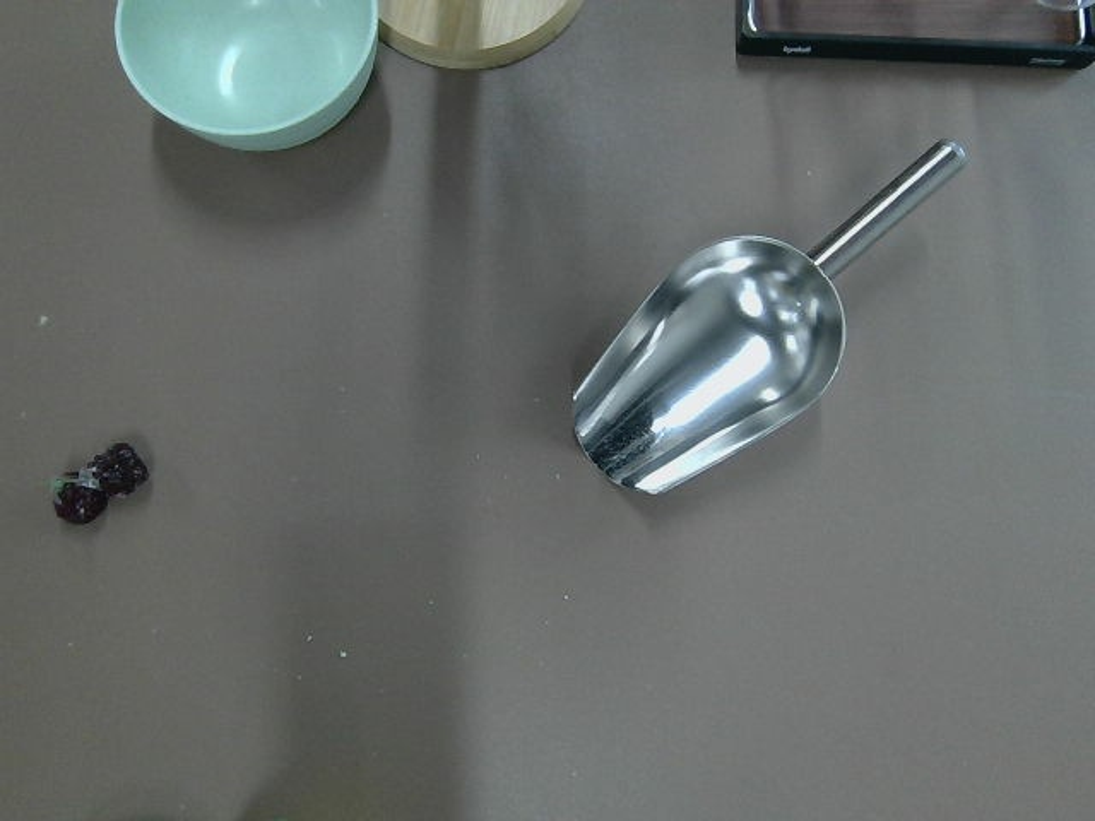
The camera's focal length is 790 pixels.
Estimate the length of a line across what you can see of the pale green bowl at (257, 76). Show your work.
Physical size ≈ 12.1 cm
Opposite edges: (129, 75), (368, 75)
Size in the image = 368 − 129 = 239 px
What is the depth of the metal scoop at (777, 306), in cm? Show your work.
Physical size ≈ 8.8 cm
Opposite edges: (728, 239), (832, 379)
Size in the image = √((832 − 728)² + (379 − 239)²) = 174 px
Depth = focal length × physical size / size in the image = 790 × 8.8 / 174 = 40.0 cm
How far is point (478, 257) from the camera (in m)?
0.44
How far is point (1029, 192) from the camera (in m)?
0.45
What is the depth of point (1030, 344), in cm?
43.8
